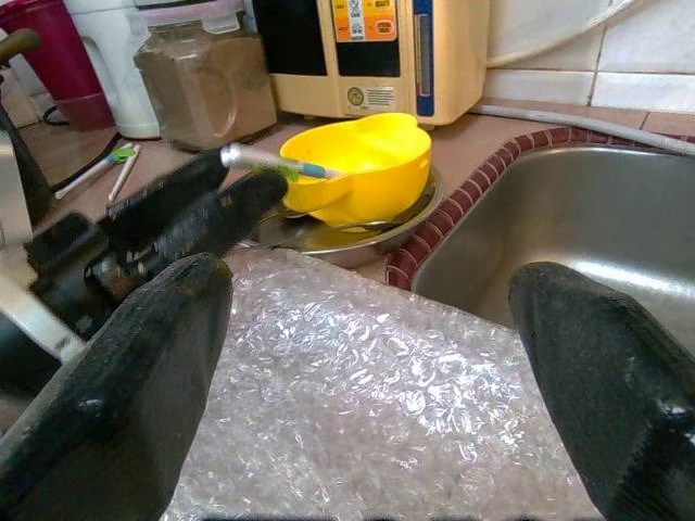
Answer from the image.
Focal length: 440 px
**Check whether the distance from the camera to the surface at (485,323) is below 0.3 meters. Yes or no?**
Yes.

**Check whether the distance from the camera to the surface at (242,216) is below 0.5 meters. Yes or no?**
Yes.

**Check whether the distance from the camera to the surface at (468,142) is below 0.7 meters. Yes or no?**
Yes.

